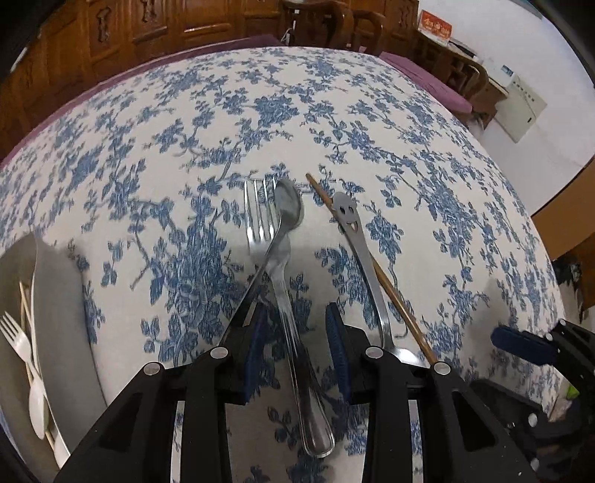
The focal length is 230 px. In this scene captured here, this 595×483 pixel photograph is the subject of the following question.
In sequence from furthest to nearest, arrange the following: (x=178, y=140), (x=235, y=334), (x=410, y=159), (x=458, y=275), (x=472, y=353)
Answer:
(x=410, y=159)
(x=178, y=140)
(x=458, y=275)
(x=472, y=353)
(x=235, y=334)

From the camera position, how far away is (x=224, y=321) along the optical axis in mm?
125

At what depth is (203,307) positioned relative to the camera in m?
0.127

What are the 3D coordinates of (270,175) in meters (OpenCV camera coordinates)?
(-0.021, -0.061, 0.173)

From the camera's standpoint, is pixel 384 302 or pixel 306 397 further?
pixel 384 302

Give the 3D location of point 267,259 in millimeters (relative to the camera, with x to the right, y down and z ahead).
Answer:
(-19, 5, 144)

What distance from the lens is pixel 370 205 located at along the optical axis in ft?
0.568

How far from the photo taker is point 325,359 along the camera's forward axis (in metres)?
0.123

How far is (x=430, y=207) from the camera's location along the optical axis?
0.185 meters

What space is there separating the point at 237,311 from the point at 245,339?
42 mm

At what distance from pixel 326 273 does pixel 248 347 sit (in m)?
0.076

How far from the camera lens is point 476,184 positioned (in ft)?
0.722

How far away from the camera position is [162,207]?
14.9 cm

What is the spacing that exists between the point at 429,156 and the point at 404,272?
163 mm

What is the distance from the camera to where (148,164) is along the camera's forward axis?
166 mm

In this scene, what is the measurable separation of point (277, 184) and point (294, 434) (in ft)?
0.565

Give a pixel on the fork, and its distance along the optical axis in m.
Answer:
[286,297], 0.136 m

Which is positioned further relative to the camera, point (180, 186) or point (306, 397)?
point (180, 186)
